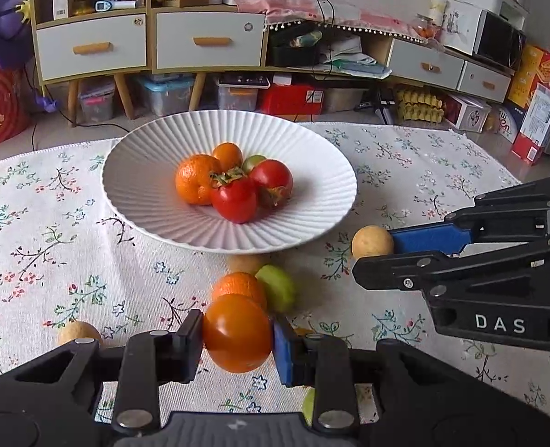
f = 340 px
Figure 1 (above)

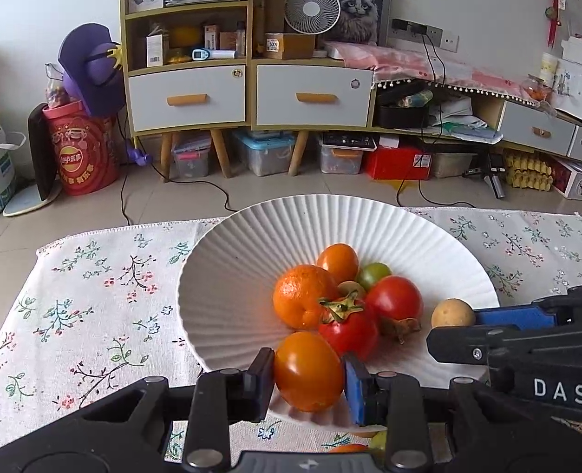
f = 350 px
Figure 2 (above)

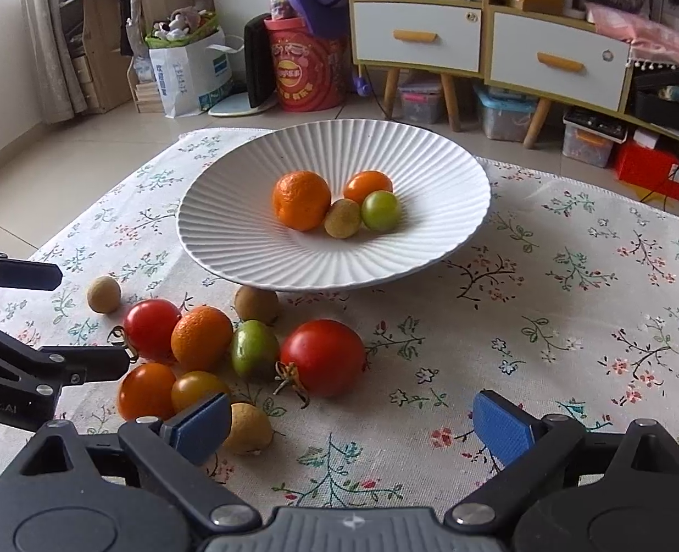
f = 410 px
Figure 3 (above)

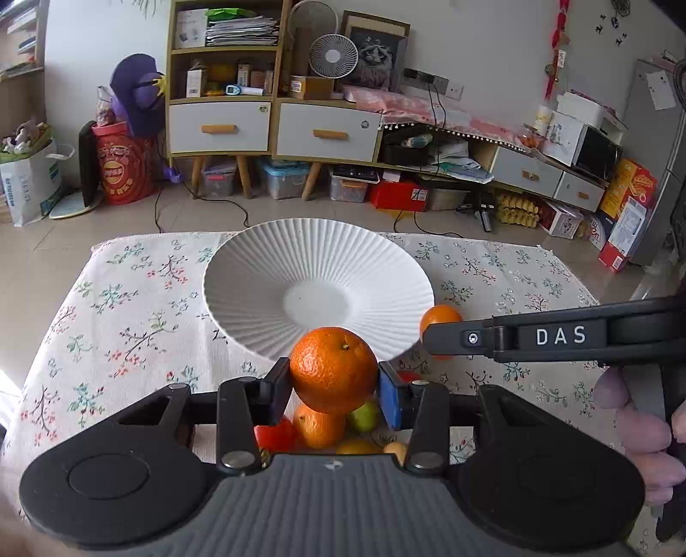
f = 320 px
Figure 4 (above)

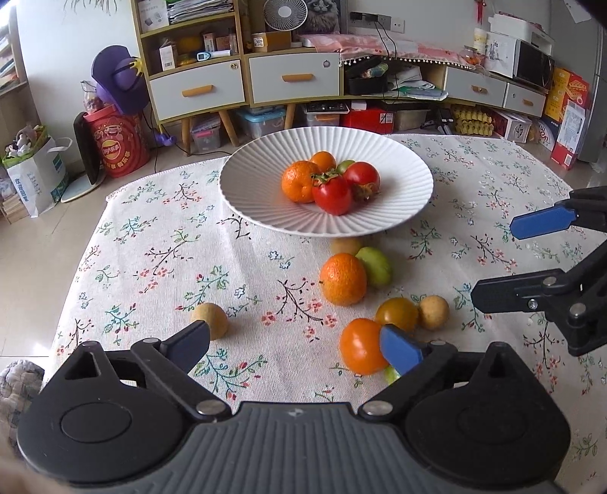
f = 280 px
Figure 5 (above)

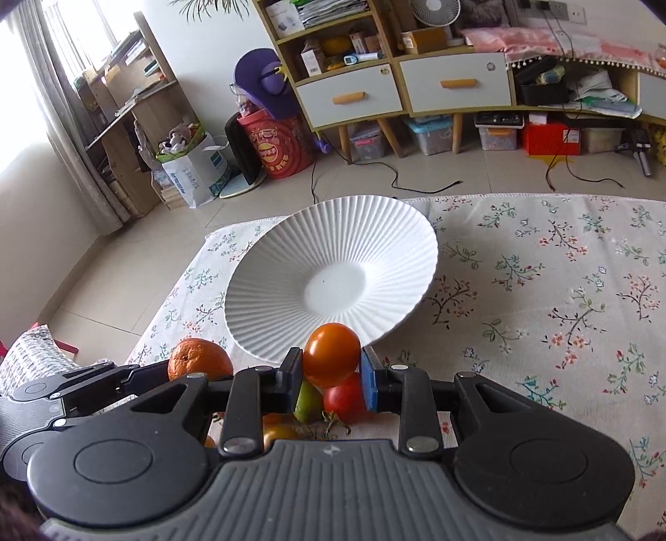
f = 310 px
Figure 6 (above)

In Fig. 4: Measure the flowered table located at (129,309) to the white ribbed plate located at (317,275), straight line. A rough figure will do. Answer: Looks like 201 millimeters.
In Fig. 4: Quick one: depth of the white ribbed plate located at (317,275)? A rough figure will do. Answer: Close to 335 millimeters.
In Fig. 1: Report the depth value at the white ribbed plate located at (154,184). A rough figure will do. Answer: About 269 millimeters from the camera.
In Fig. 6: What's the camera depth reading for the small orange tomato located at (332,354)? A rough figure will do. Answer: Approximately 137 millimeters.
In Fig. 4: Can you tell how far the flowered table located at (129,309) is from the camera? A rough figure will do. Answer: It's roughly 272 millimeters from the lens.
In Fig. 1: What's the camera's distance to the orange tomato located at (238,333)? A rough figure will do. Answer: That's 129 millimeters.
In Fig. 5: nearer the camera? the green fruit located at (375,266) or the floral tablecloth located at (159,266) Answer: The green fruit is closest.
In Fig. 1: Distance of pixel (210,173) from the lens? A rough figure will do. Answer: Maybe 253 millimeters.
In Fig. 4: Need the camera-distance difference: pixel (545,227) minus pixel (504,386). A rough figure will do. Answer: Around 1193 millimeters deeper.
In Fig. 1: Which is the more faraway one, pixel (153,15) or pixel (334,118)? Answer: The more distant is pixel (334,118).
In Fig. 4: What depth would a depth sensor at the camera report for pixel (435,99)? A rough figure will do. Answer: It's 1085 millimeters away.
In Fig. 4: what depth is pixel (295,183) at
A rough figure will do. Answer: Maybe 1174 millimeters.
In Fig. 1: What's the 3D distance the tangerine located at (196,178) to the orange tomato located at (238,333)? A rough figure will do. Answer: About 155 millimeters apart.
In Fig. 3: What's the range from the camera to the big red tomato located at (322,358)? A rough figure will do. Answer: I'd estimate 180 millimeters.
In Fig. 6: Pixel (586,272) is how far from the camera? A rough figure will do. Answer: Around 214 millimeters.
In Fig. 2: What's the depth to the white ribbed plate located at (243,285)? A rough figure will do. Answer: Depth: 231 millimeters.
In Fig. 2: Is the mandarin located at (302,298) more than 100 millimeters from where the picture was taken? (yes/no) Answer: Yes
